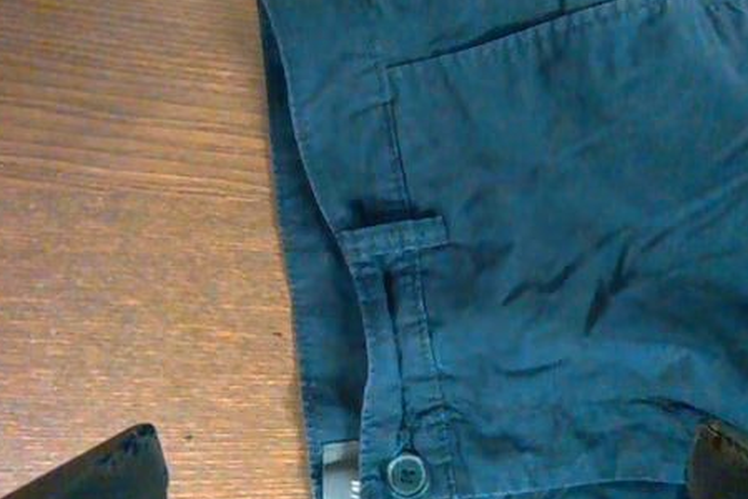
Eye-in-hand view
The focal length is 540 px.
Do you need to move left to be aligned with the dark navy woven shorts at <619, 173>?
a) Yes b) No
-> b
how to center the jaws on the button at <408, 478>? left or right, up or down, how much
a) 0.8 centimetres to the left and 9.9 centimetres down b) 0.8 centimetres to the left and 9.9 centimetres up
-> a
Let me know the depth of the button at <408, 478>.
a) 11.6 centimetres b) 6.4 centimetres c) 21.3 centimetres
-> c
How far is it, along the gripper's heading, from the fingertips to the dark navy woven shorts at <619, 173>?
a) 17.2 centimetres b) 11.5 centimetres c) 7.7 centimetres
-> a
